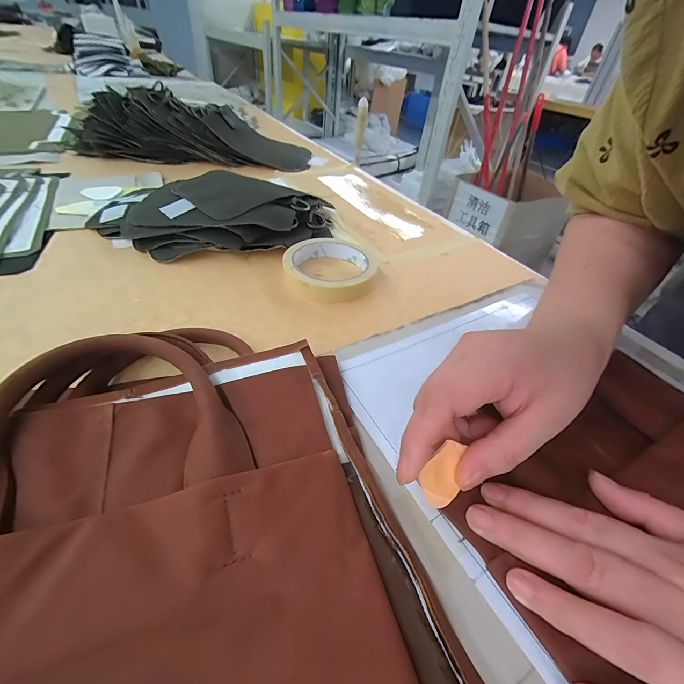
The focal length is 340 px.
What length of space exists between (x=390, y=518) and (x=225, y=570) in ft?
0.266

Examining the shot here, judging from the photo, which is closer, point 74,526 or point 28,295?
point 74,526

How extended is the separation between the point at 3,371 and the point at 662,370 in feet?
1.678

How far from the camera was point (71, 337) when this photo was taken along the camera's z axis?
0.875 feet

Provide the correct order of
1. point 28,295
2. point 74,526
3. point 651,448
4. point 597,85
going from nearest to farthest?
point 74,526
point 651,448
point 28,295
point 597,85

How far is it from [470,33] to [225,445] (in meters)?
1.919

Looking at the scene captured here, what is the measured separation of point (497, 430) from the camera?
182 mm

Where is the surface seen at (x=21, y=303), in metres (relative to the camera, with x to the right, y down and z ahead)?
(-0.276, -0.033, 0.293)

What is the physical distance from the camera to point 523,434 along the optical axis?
0.575ft

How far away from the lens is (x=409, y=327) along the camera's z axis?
31.0 centimetres

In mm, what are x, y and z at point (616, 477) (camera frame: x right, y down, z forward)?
(165, 82, 205)

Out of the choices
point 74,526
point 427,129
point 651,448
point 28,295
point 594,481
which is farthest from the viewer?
point 427,129

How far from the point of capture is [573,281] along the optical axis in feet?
0.834

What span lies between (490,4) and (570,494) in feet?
6.411

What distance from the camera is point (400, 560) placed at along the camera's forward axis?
16.2 centimetres

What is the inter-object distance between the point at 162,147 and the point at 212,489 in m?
0.636

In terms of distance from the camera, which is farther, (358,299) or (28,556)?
(358,299)

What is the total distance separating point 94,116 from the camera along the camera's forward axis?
1.809ft

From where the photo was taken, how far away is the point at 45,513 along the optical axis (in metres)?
0.156

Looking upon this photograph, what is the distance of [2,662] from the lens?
0.118 m

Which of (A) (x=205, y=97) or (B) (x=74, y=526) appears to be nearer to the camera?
(B) (x=74, y=526)

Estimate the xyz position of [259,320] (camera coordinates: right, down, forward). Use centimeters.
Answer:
(-7.5, -1.9, 30.7)

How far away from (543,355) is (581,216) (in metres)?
0.213
